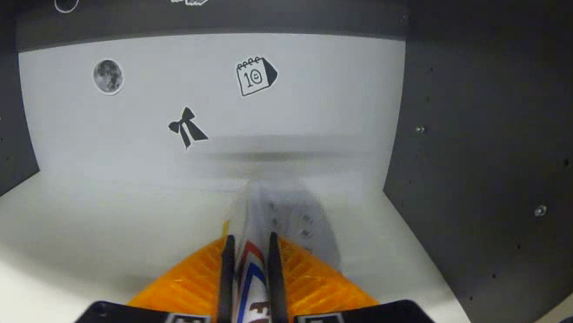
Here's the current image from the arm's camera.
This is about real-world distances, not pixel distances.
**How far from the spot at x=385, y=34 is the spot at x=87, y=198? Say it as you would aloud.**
forty centimetres

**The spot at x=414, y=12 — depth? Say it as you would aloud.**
twenty-two centimetres

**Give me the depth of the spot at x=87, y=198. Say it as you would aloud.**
twenty-seven centimetres

